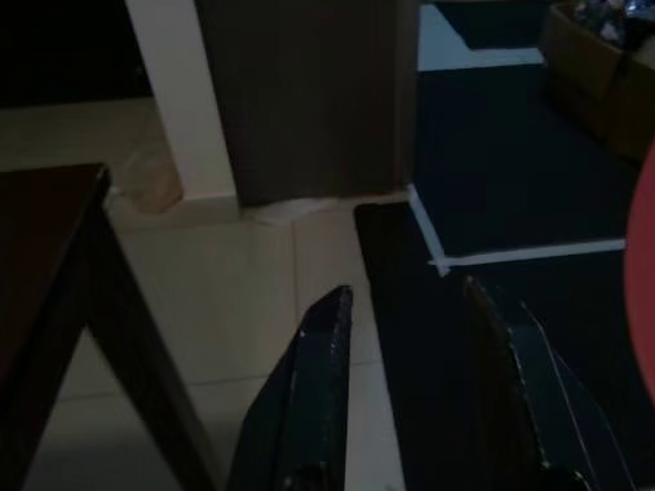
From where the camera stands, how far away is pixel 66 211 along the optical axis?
38.8 centimetres

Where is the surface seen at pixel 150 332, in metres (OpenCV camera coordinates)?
(-0.172, 0.085, 0.538)

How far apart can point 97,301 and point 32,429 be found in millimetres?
142

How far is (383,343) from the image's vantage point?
1.107 meters

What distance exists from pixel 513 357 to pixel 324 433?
30 millimetres

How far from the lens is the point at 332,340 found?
0.088m

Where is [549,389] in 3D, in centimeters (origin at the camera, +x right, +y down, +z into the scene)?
(3.1, 2.0, 7.3)

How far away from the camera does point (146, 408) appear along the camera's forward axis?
574mm

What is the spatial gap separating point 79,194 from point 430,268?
3.166ft

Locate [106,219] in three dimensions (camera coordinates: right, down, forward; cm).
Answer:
(-17.7, -2.2, 44.3)

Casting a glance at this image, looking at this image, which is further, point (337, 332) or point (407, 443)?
point (407, 443)

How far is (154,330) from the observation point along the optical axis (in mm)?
541

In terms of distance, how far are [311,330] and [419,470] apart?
2.934 ft

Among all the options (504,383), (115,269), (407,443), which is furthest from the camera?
(407,443)

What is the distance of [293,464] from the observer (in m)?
0.067

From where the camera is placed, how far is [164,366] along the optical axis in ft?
1.879

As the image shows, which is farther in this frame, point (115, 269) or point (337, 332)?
point (115, 269)

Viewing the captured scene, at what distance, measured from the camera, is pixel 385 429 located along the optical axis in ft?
3.132

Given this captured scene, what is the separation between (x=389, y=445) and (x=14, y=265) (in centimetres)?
74.0

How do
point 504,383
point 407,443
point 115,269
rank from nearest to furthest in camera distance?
point 504,383
point 115,269
point 407,443

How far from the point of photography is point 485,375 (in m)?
0.091
